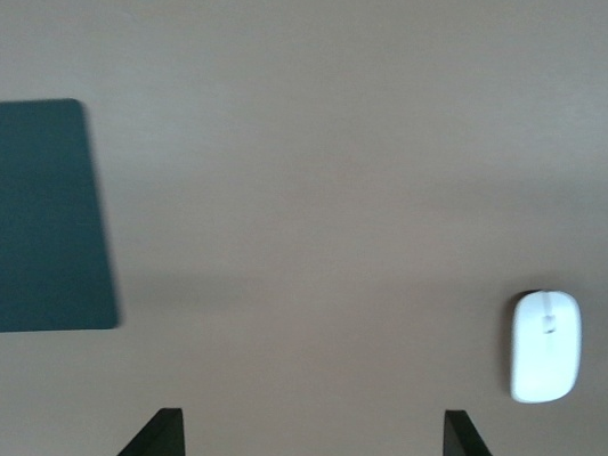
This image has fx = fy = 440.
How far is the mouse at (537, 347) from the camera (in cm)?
38.9
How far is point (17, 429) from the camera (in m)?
0.452
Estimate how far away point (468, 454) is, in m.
0.121
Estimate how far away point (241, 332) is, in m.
0.422
